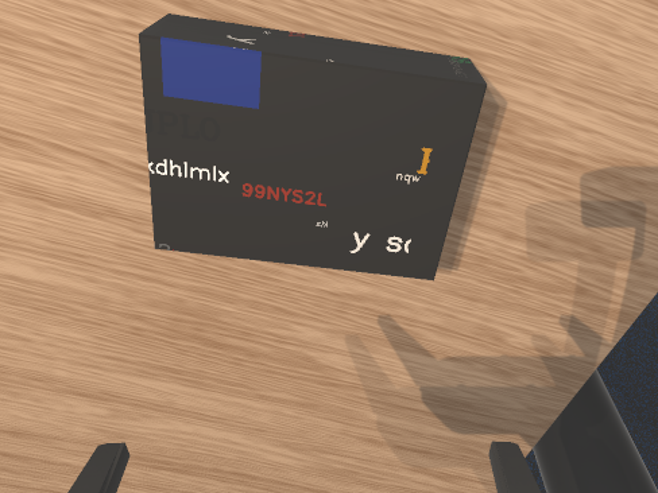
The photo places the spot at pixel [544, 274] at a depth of 28 cm.
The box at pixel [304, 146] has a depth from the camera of 21 cm.
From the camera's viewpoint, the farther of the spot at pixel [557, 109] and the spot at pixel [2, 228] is the spot at pixel [2, 228].
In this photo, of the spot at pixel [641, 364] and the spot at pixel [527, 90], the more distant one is the spot at pixel [641, 364].
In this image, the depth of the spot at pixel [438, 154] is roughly 21 cm.
